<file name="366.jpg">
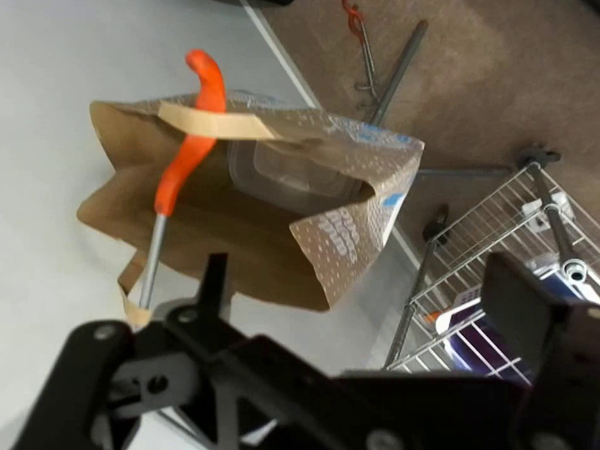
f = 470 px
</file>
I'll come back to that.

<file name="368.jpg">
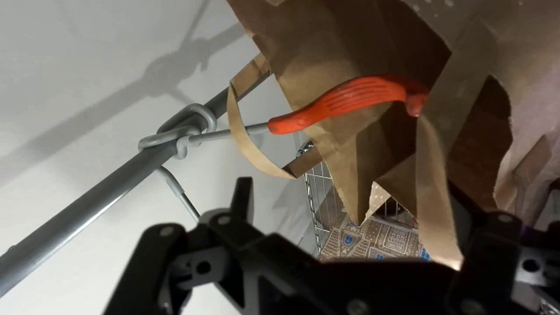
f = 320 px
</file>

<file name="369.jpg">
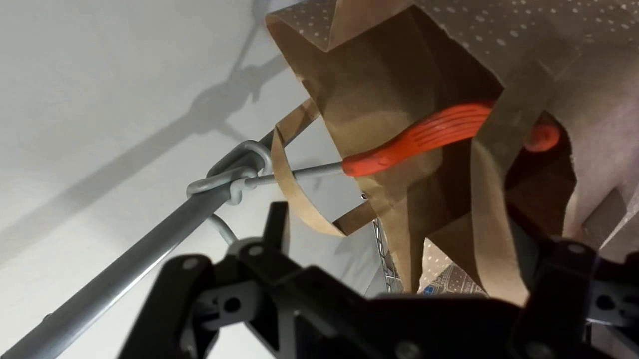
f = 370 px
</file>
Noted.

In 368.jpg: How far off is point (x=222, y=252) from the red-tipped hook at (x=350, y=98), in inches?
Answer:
Around 6.4 inches, point to point.
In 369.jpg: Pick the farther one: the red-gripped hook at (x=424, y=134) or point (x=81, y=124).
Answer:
Point (x=81, y=124) is deeper.
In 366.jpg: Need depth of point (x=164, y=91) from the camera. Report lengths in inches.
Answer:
Its depth is about 40.1 inches.
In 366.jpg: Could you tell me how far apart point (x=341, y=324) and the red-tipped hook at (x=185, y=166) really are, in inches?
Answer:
My estimate is 31.7 inches.
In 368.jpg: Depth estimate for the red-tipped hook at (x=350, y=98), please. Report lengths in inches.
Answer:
Estimated at 9.3 inches.
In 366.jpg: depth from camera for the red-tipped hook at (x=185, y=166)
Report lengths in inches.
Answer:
That's 13.8 inches.
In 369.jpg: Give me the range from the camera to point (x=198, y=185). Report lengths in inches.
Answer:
Around 14.9 inches.
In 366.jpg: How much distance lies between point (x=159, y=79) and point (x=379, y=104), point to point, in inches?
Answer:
Estimated: 33.7 inches.
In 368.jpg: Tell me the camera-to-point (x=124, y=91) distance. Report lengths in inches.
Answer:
Estimated at 19.1 inches.
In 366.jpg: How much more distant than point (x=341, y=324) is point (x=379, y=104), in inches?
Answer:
Just about 21.8 inches.
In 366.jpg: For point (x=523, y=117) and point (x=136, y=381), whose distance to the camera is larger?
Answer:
Looks like point (x=523, y=117).
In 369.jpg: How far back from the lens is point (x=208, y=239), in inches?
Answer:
The camera is 24.5 inches from point (x=208, y=239).
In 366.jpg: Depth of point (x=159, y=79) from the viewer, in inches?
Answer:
Around 40.4 inches.
